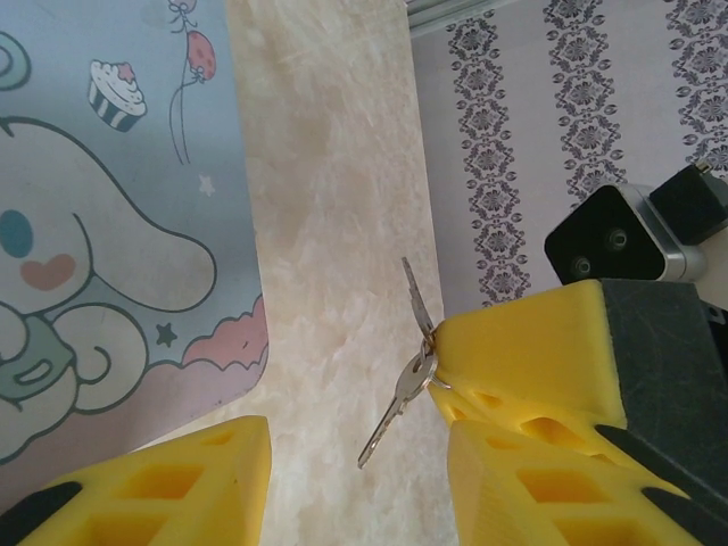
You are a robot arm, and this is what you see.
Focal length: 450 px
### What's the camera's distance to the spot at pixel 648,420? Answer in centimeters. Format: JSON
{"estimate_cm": 8.5}

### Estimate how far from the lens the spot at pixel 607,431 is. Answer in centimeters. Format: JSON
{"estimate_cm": 8.3}

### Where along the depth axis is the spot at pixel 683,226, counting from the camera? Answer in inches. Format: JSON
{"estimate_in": 5.9}

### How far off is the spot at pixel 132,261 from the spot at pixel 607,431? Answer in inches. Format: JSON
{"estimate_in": 4.0}

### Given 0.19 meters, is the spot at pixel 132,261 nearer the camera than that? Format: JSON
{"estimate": true}

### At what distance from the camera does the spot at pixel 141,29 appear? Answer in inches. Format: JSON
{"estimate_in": 4.2}

